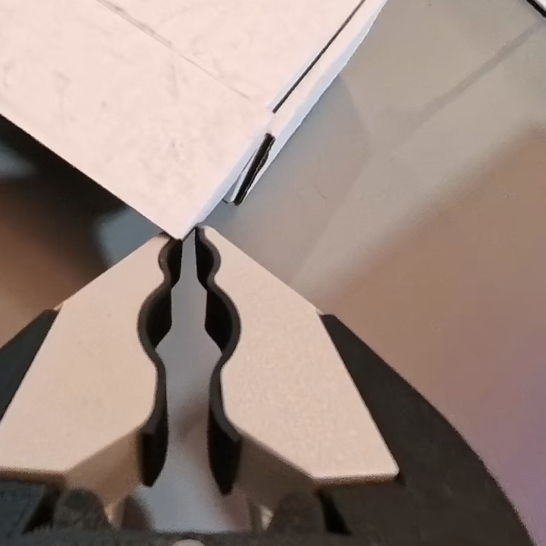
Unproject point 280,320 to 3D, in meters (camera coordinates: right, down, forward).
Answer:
(0.000, 0.010, 0.095)

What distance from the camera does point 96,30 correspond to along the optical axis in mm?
129

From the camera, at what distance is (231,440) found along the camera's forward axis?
0.071 metres

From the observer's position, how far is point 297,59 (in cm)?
15.2

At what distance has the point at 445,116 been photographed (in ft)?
0.822

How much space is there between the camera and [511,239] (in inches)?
9.28

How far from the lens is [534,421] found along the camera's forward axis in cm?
20.7

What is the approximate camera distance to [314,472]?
6.7 centimetres

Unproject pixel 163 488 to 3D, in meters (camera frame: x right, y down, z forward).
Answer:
(-0.041, 0.076, 0.151)

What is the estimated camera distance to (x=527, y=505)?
193 millimetres

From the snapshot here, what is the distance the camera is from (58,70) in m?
0.122

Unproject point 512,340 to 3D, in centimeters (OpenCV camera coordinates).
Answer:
(10.0, 2.9, 21.6)
